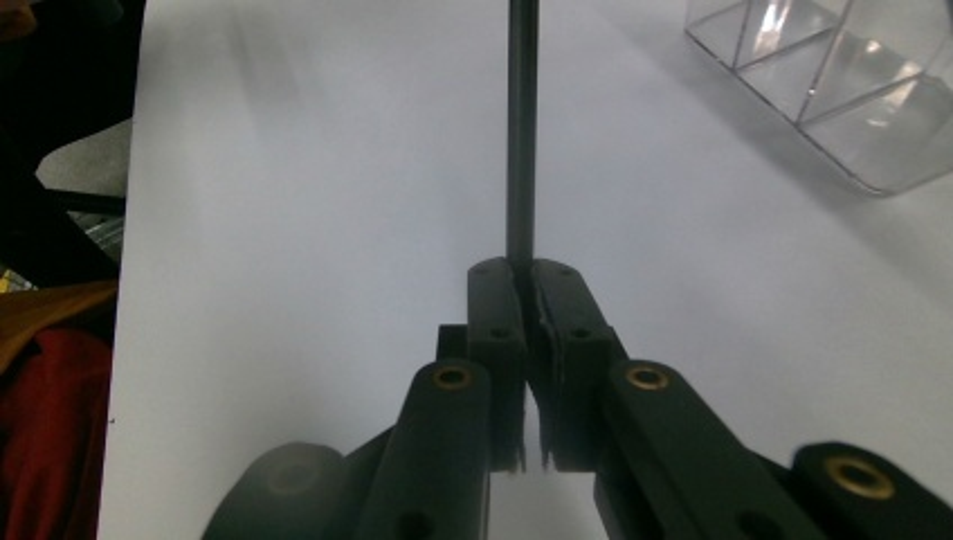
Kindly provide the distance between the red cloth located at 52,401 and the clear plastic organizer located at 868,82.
41.4cm.

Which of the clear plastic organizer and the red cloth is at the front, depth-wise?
The clear plastic organizer.

